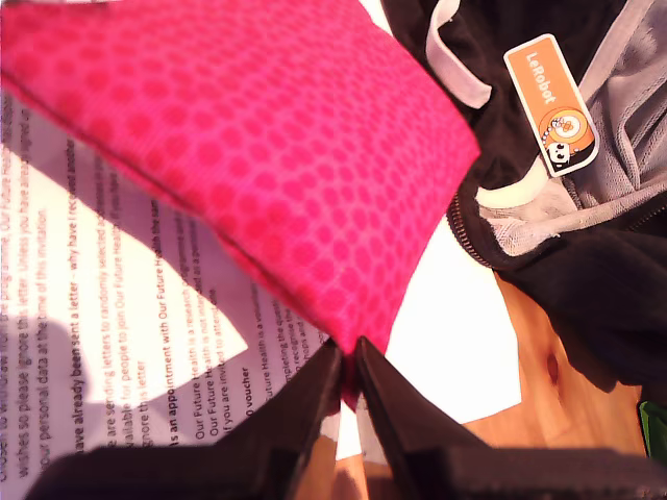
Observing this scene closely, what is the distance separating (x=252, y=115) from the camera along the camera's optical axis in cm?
12.9

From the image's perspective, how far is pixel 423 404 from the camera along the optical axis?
9.2cm

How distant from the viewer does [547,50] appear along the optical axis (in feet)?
1.096

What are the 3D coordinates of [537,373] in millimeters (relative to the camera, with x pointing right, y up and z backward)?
(109, -67, -263)

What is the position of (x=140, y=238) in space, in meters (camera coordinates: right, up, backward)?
(-0.066, 0.005, -0.157)

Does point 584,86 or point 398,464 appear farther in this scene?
point 584,86

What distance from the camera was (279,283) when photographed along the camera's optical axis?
0.123 meters

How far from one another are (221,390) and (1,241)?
0.077 metres

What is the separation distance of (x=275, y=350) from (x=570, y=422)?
0.189m

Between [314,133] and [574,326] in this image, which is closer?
[314,133]

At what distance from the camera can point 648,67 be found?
0.304m

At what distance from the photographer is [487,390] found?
23.3 centimetres

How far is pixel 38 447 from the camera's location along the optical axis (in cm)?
12.2

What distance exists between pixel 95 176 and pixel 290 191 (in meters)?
0.075

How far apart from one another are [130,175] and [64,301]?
4.7 cm

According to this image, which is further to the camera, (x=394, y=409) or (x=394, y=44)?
(x=394, y=44)

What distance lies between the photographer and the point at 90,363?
0.136m

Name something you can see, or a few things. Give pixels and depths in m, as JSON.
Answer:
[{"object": "zip bag", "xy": [282, 156], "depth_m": 0.127}, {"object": "orange LeRobot tag", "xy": [551, 104], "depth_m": 0.330}]
